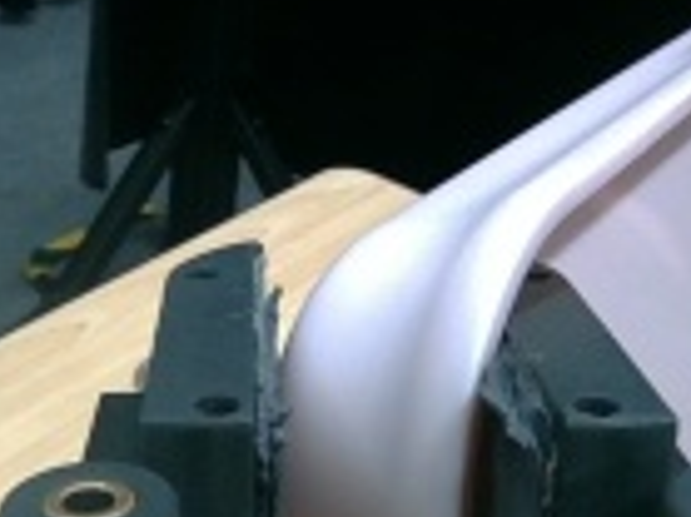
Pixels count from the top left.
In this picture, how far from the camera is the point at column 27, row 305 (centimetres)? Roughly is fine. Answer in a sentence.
From where the picture was taken, the point at column 27, row 305 is about 160cm away.
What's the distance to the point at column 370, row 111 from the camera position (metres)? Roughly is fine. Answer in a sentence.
The distance between the lens and the point at column 370, row 111 is 1.43m.
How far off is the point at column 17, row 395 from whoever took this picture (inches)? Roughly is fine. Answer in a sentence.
The distance from the camera to the point at column 17, row 395 is 19in.
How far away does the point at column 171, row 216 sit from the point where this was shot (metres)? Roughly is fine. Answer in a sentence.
The point at column 171, row 216 appears at a camera distance of 1.68m.
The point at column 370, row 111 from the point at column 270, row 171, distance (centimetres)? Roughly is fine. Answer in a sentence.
The Euclidean distance from the point at column 370, row 111 to the point at column 270, row 171 measures 21cm.
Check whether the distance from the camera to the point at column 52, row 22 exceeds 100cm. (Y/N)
Y
